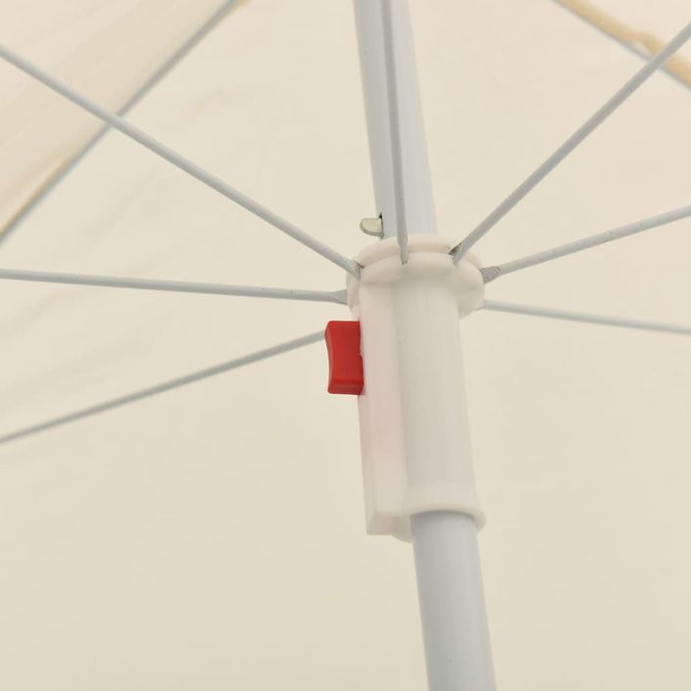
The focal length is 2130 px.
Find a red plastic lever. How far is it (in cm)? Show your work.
Pixel: (344, 358)
Opposite edges: (341, 321), (347, 393)
Apparent span = √((347 - 341)² + (393 - 321)²) = 72 px
True span ≈ 2.5 cm
Distance from the camera = focal length · true span / apparent span = 2130 · 2.5 / 72 = 74.0 cm
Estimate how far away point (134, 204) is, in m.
0.968
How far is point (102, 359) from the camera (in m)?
0.954
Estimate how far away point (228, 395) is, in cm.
97.0
